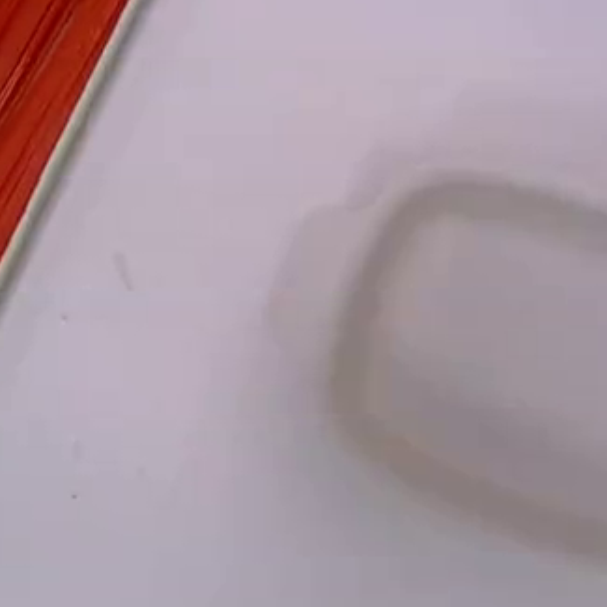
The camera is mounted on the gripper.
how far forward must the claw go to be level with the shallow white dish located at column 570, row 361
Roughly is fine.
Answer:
20 cm.
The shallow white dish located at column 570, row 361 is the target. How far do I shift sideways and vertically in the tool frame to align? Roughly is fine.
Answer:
Right by 12 cm / down by 11 cm.
